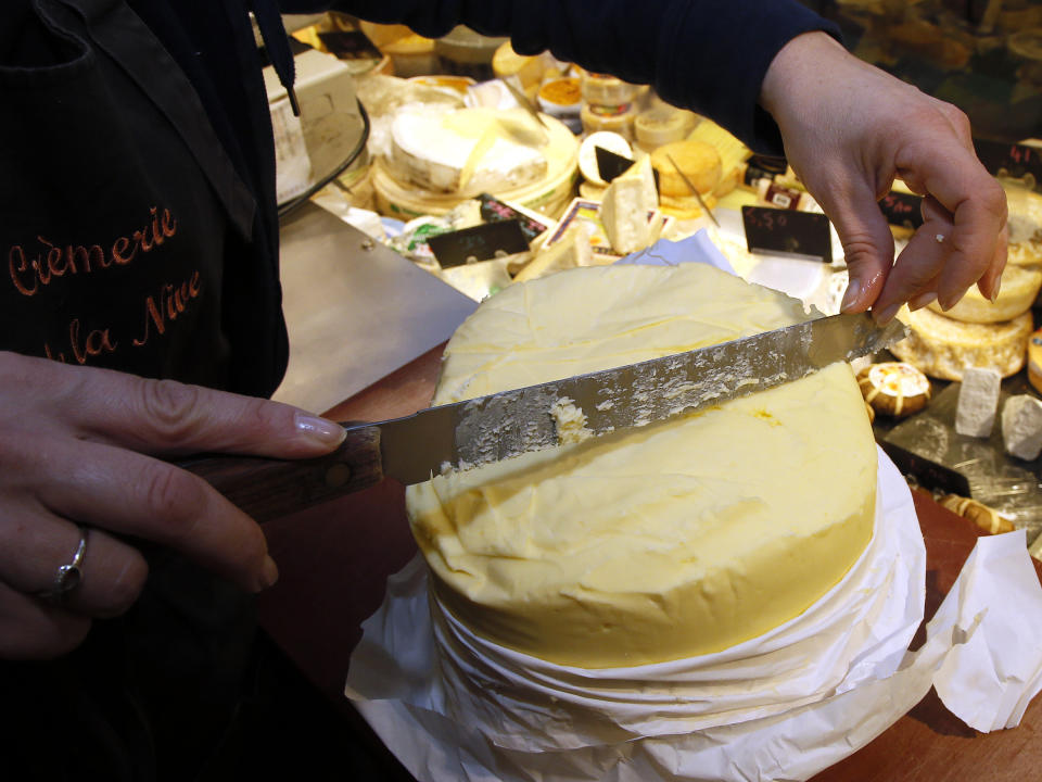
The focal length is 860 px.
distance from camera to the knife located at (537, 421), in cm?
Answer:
35.5cm from the camera.
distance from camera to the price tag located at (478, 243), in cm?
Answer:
68.9cm from the camera.
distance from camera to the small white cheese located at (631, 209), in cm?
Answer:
71.2cm from the camera.
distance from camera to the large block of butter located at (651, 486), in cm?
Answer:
36.2cm from the camera.
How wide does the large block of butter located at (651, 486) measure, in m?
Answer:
It measures about 0.200m.
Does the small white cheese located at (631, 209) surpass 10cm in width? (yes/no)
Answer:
no
